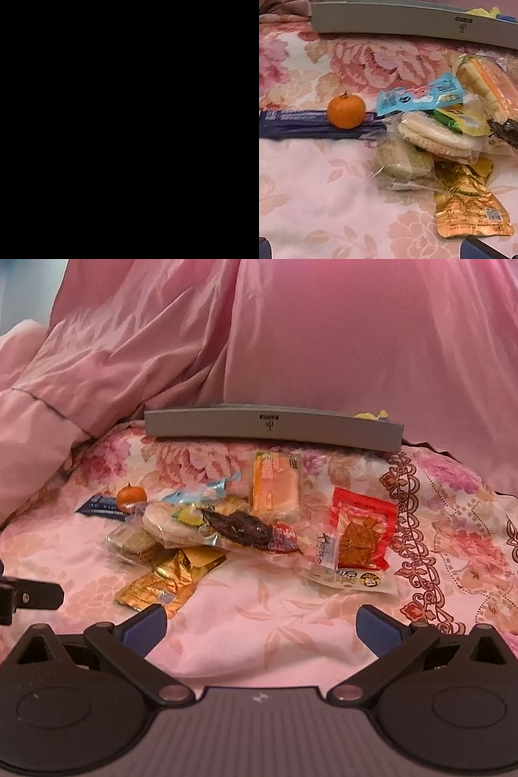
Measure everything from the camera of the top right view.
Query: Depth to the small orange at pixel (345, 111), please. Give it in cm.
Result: 26.0 cm
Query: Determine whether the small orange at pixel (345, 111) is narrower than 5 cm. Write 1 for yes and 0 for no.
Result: 1
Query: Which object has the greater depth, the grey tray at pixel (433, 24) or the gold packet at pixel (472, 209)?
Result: the grey tray
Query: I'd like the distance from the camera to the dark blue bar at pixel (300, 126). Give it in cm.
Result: 27.5 cm
